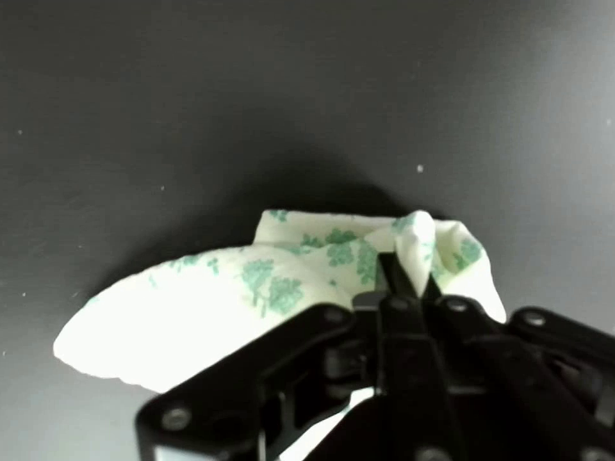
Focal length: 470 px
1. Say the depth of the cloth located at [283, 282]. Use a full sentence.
From the lens, the cloth located at [283, 282] is about 19.1 cm away.
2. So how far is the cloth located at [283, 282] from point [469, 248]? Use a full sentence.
The cloth located at [283, 282] and point [469, 248] sit about 7.4 cm from each other.
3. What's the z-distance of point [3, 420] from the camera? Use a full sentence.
The camera sees point [3, 420] at a depth of 29.5 cm.
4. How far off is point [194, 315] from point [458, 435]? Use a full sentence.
distance from point [458, 435] to point [194, 315] is roughly 16.2 cm
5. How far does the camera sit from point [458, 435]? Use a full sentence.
From where the picture was taken, point [458, 435] is about 7.3 cm away.
